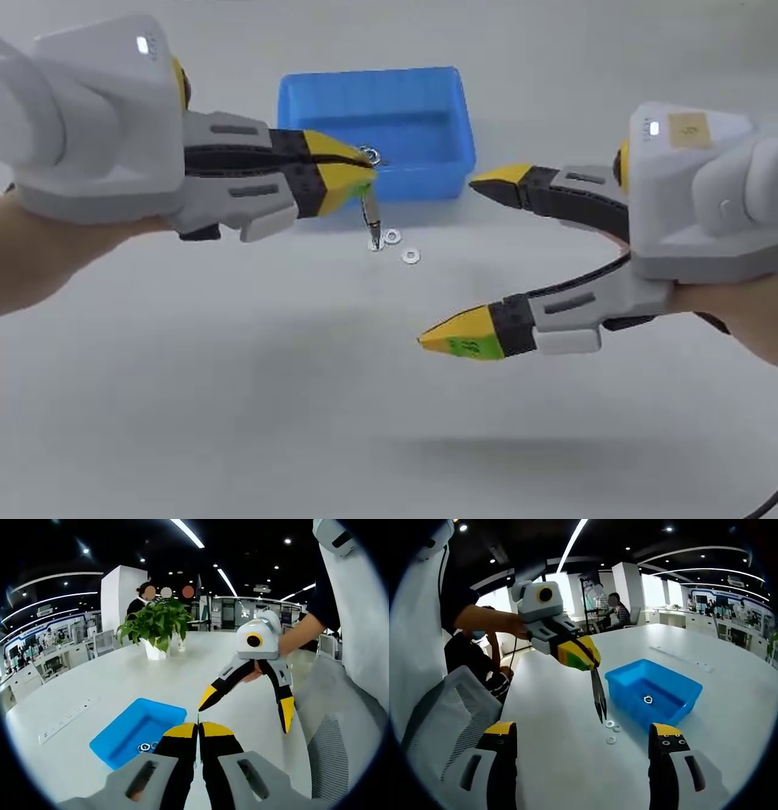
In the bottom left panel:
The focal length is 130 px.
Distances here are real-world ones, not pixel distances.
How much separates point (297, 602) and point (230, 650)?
616.3cm

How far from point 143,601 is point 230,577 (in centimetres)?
400.2

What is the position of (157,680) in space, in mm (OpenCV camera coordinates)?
(-144, 57, 454)

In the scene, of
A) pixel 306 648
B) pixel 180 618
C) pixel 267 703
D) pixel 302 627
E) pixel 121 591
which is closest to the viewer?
pixel 302 627

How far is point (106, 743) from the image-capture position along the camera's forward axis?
0.519 feet

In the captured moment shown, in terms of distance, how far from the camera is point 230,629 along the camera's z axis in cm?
542.7

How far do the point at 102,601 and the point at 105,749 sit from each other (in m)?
3.949

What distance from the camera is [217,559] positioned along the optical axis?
2.655 m

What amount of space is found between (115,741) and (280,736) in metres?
0.335

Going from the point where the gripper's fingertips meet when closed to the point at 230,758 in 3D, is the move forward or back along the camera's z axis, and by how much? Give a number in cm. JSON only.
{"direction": "back", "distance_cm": 6.4}

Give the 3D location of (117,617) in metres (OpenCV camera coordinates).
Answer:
(-1.896, -1.156, 2.487)

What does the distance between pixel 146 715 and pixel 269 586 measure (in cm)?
604.2

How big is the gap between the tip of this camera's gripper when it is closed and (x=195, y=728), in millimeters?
15

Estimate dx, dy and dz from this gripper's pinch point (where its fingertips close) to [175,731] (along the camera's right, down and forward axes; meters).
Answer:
(-0.021, -0.007, -0.025)

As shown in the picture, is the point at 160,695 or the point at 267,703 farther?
the point at 160,695

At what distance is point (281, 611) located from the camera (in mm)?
4504

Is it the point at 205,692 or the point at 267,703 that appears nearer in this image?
the point at 205,692

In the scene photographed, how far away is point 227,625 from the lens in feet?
17.697

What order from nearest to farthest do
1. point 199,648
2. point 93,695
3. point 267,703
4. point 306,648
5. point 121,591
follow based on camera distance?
point 267,703 → point 93,695 → point 199,648 → point 121,591 → point 306,648

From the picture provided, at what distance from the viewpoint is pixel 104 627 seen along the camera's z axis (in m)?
2.800

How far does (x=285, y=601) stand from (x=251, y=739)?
6390mm

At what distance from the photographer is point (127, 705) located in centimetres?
31.0

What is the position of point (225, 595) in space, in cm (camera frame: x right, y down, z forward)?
(125.2, -308.1, 499.3)

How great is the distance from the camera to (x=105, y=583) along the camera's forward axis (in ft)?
7.482

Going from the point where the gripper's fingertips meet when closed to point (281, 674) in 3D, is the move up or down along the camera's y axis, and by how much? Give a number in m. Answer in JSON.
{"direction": "up", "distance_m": 0.044}

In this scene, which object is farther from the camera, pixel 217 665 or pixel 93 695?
pixel 217 665

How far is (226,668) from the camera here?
0.782 ft
